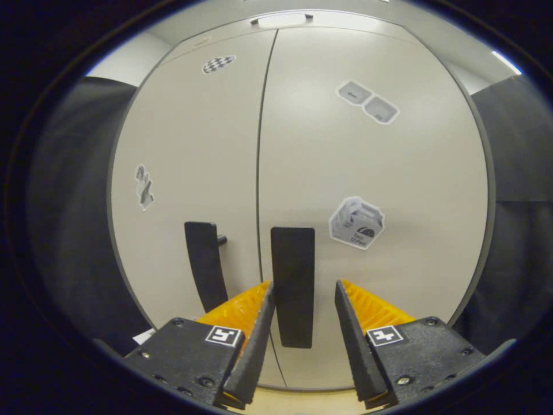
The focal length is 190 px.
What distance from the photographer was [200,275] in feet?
0.457

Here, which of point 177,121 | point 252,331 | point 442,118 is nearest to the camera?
point 252,331

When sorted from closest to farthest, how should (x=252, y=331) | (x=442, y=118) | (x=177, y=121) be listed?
(x=252, y=331) → (x=442, y=118) → (x=177, y=121)

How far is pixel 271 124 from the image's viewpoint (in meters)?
0.154

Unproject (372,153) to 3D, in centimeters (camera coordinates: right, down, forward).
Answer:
(8.1, -5.4, 13.7)

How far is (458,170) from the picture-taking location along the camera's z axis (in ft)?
0.374

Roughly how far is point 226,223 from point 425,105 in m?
0.249

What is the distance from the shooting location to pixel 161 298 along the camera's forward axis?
0.655 feet

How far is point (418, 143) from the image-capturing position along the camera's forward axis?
0.125 metres

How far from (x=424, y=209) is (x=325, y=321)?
0.163 m

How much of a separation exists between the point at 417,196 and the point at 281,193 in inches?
4.83

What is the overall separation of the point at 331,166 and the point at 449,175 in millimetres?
122

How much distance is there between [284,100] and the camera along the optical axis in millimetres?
151

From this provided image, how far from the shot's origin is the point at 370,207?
0.140 meters

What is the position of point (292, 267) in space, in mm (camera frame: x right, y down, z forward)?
(11, 49, 127)

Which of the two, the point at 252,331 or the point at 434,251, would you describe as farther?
the point at 434,251

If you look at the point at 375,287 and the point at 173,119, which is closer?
the point at 375,287

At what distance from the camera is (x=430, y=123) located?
0.389ft

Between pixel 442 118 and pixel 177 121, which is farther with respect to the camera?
pixel 177 121

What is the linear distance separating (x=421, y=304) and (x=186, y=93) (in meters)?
0.404

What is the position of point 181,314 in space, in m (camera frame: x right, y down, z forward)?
(-0.143, 0.167, 0.196)

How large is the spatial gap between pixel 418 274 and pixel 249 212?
0.589ft

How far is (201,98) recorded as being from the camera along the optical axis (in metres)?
0.168
